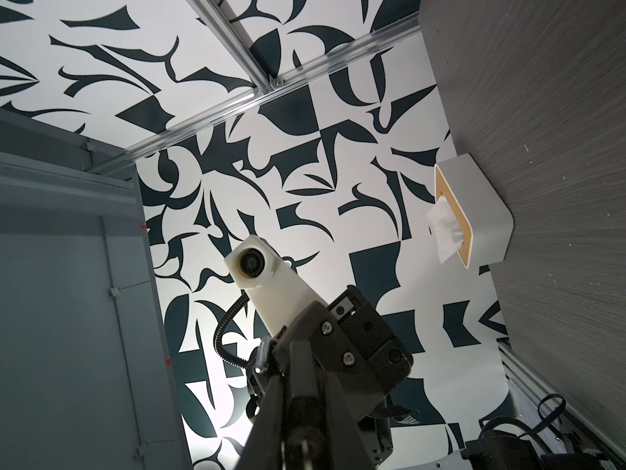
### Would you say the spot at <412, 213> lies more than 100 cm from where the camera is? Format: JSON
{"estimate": false}

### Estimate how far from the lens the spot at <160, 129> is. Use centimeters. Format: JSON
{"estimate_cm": 82.0}

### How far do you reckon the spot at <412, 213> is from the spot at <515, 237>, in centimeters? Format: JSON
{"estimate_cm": 26.4}

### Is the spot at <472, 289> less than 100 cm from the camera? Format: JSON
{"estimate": true}

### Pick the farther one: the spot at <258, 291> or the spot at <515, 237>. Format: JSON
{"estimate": "spot at <515, 237>"}

